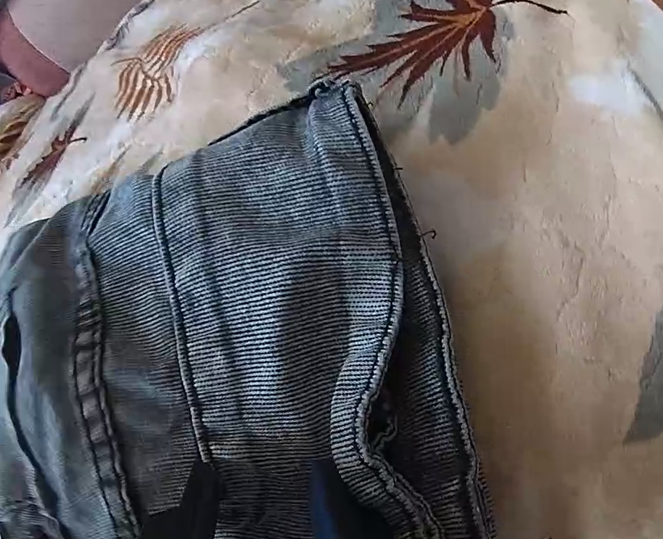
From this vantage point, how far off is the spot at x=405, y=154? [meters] 0.171 m.
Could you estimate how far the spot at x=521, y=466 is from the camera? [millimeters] 104 mm.
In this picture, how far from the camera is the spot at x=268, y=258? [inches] 4.9 in.
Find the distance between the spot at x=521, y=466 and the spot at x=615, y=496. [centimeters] 2.9 cm.
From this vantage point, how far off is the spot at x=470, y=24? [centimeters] 18.9 cm.
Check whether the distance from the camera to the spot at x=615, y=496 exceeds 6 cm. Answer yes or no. Yes.
